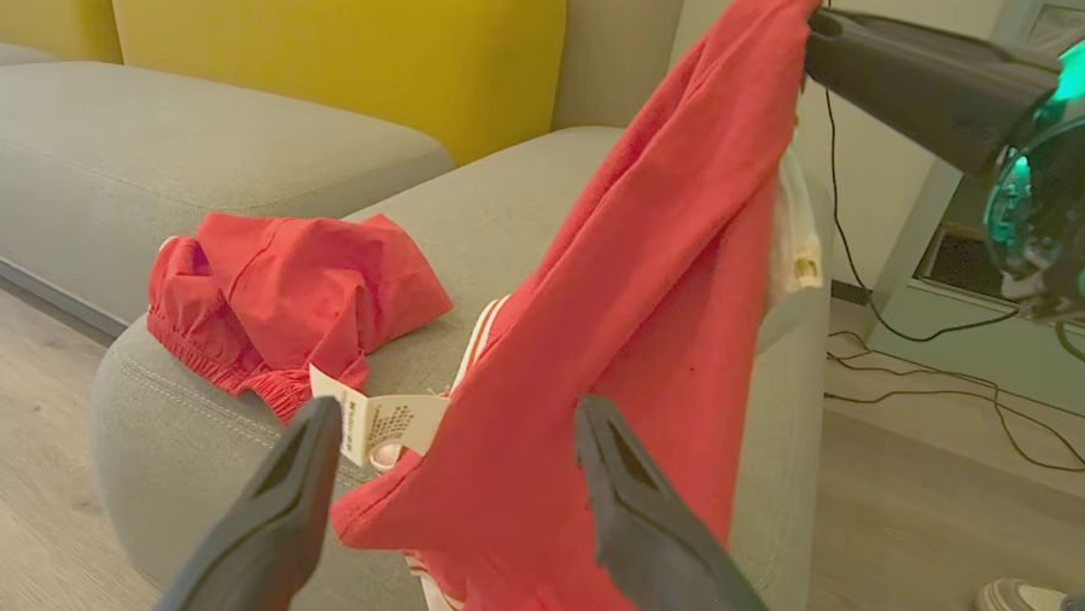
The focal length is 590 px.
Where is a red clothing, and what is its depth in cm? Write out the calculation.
Pixel: (281, 292)
Edges: (215, 214), (365, 378)
Size in the image = sqrt((365 - 215)^2 + (378 - 214)^2) = 222 px
Real size: about 15.0 cm
Distance = focal length * real size / size in the image = 590 * 15.0 / 222 = 39.9 cm
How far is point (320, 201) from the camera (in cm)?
81.4
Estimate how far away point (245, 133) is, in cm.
91.6
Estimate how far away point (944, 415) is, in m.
1.040
